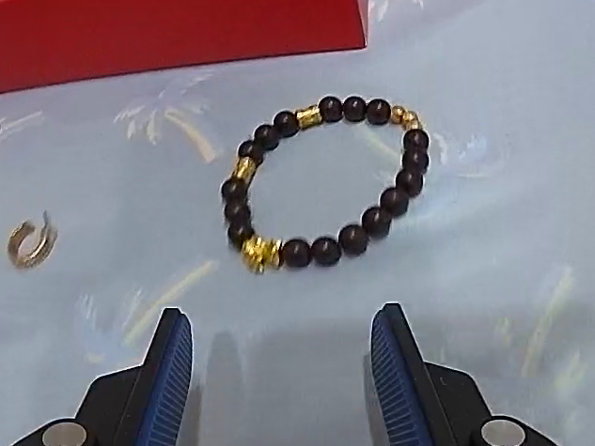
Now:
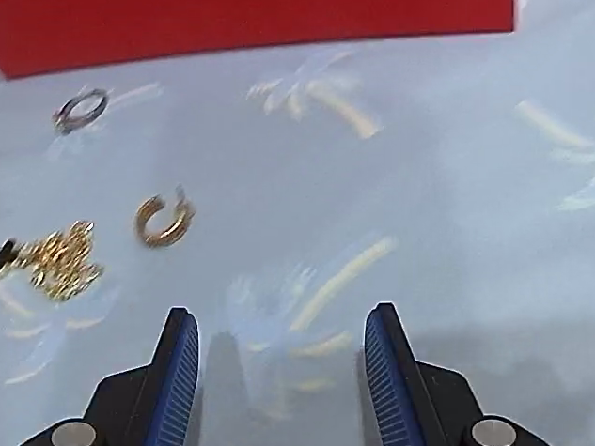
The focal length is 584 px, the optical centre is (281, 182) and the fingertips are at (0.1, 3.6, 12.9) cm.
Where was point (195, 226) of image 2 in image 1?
[57, 248]
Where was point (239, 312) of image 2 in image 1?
[83, 327]
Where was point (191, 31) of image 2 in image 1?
[69, 61]
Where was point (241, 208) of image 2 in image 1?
[98, 230]
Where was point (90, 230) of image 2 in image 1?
out of view
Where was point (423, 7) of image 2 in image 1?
[281, 27]
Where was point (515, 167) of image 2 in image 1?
[341, 187]
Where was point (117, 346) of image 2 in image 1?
out of view
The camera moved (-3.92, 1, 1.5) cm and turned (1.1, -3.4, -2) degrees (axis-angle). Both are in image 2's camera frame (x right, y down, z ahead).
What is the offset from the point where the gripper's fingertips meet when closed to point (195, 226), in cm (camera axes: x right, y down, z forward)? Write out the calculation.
Same point in image 1: (57, 248)
Lens distortion: too large to triangulate
Depth: about 17.4 cm
Right of the camera = (x - centre x) * depth / focal length = (195 - 281) * 17.4 / 584 = -2.6 cm
Down from the camera = (y - centre y) * depth / focal length = (226 - 182) * 17.4 / 584 = 1.3 cm
Offset = (right, down, depth) - fingertips = (-2.6, 1.3, 17.4) - (0.1, 3.6, 12.9) = (-2.7, -2.3, 4.5) cm
Would the fingertips close on that exact spot? no
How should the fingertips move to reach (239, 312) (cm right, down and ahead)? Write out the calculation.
Same point in image 1: (83, 327)
Lens distortion: too large to triangulate
Depth: about 15.0 cm
Right of the camera = (x - centre x) * depth / focal length = (239 - 281) * 15.0 / 584 = -1.1 cm
Down from the camera = (y - centre y) * depth / focal length = (312 - 182) * 15.0 / 584 = 3.3 cm
Offset = (right, down, depth) - fingertips = (-1.1, 3.3, 15.0) - (0.1, 3.6, 12.9) = (-1.2, -0.3, 2.1) cm
Would the fingertips close on that exact spot? no
